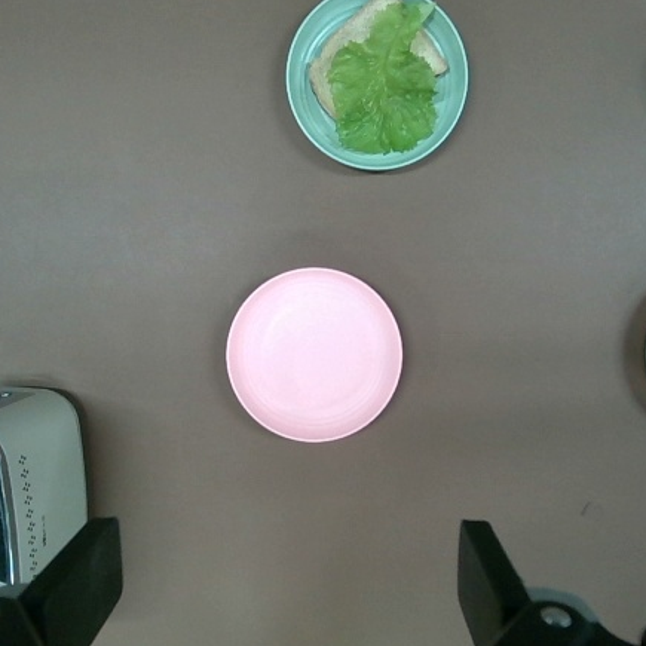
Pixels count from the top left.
I want to know how far the pink plate is from the camera. In centimeters, please.
67.5 cm
